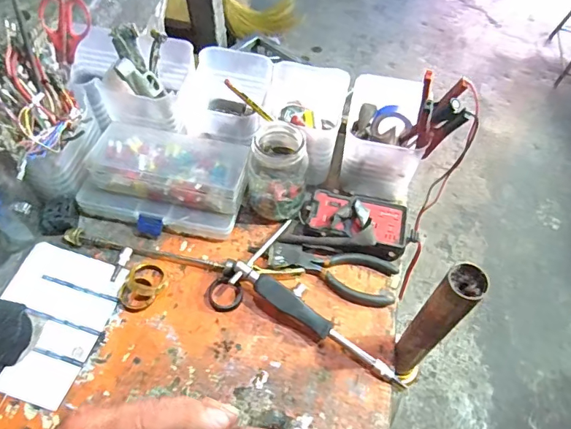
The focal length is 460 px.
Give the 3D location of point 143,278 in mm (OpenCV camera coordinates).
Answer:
(-144, 65, 463)

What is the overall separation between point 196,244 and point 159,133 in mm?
136

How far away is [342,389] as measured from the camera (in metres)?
0.418

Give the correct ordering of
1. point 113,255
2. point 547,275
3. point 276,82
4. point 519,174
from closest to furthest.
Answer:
point 113,255 < point 276,82 < point 547,275 < point 519,174

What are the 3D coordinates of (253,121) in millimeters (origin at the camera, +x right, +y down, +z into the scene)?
(-35, -99, 484)

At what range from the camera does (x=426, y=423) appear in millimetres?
855

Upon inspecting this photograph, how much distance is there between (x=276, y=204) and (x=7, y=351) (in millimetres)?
284

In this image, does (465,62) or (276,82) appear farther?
(465,62)

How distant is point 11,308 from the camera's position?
1.394 ft

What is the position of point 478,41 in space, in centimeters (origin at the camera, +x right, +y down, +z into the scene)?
(64.8, -58.0, 151.7)

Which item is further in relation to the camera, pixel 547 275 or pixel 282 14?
pixel 282 14

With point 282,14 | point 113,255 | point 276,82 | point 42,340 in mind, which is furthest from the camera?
point 282,14

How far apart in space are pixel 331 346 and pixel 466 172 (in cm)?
87.8

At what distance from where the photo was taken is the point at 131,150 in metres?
0.499

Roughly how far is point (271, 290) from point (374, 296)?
0.108 meters

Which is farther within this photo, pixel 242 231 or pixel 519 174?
pixel 519 174

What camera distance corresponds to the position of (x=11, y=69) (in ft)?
1.465

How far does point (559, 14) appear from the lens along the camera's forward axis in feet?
5.352

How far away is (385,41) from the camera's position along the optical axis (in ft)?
4.961

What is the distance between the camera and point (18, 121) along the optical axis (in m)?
0.435

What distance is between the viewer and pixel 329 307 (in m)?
0.463

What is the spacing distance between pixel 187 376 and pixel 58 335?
129 mm

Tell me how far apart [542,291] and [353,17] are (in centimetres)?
103.7
